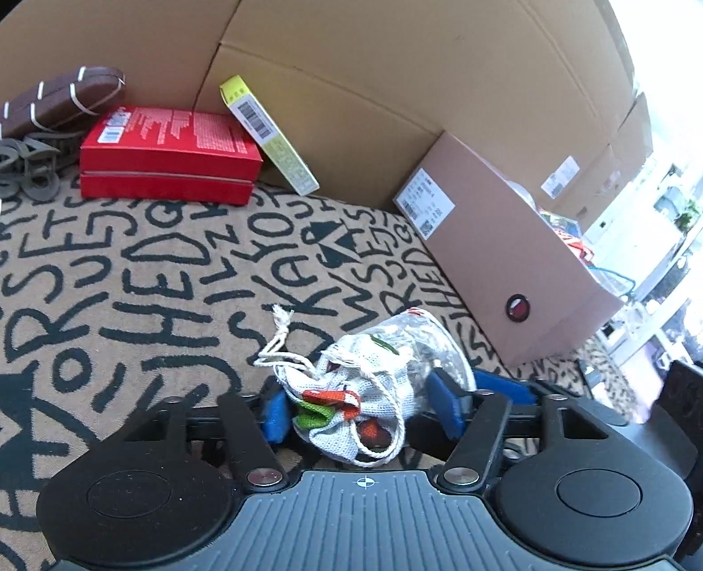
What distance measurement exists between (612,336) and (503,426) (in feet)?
2.862

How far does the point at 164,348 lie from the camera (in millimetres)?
142

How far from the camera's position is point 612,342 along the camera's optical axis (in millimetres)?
663

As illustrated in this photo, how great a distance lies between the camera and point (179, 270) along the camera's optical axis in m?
0.182

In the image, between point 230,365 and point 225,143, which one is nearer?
point 230,365

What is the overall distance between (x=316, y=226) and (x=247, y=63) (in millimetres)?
169

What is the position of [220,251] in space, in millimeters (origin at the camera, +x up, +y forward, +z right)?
(24, 212, -88)

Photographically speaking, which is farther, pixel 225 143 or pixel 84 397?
pixel 225 143

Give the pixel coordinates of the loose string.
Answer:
[281,333]

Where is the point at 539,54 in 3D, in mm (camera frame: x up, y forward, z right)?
(309, 310, 243)

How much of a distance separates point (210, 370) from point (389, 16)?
1.091 feet

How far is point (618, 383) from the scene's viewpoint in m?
0.482

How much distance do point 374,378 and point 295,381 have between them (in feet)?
0.103

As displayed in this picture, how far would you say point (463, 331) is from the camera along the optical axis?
0.297 m

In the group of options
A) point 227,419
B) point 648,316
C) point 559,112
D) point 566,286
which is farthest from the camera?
point 648,316

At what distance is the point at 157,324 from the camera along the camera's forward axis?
0.149 metres

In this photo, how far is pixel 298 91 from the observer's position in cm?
28.2

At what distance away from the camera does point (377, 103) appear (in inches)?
12.62
